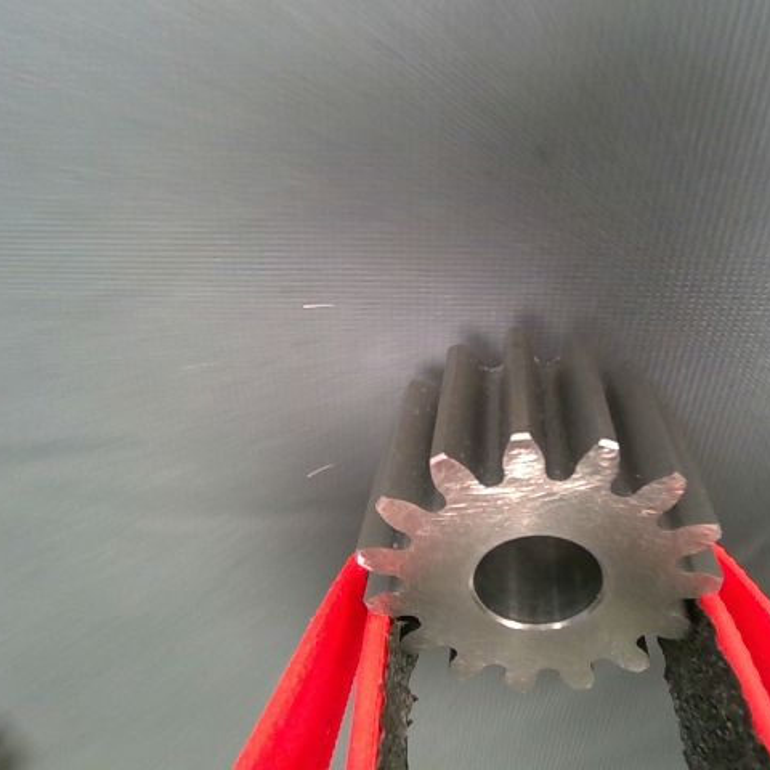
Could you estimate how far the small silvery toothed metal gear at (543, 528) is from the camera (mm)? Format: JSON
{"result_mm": 70}

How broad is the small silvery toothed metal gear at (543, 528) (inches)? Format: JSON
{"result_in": 1.7}

